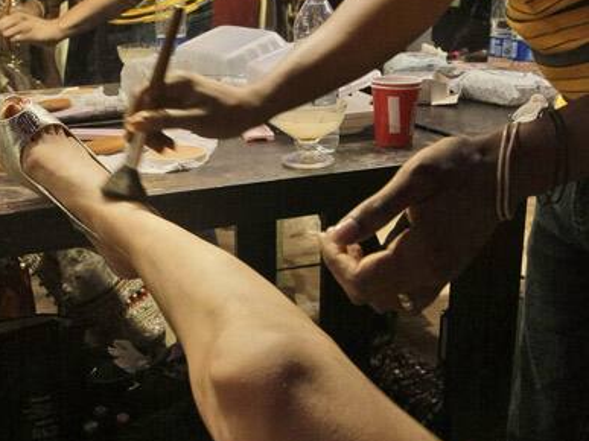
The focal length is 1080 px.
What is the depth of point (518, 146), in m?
0.883
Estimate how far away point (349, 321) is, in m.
1.681
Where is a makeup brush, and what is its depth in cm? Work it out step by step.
Location: (134, 151)
Edge pixels: (119, 199), (178, 8)
Apparent size = √((178 - 119)² + (199 - 8)²) = 200 px
Physical size ≈ 19.6 cm
Distance = focal length × physical size / apparent size = 1080 × 19.6 / 200 = 105.8 cm
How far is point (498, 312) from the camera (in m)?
1.530
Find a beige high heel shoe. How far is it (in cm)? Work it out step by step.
Location: (20, 136)
Edge pixels: (3, 101), (90, 241)
Apparent size = √((90 - 3)² + (241 - 101)²) = 165 px
Physical size ≈ 19.1 cm
Distance = focal length × physical size / apparent size = 1080 × 19.1 / 165 = 125.0 cm
